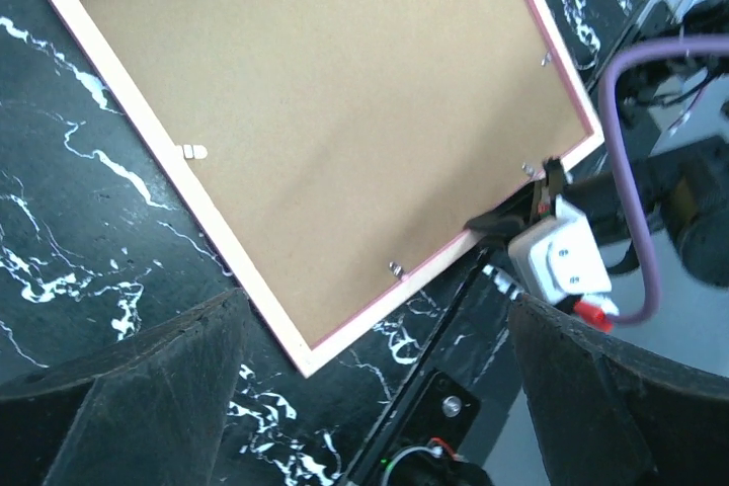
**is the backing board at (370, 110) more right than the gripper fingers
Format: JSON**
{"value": false}

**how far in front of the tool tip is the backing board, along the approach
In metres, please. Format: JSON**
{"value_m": 0.269}

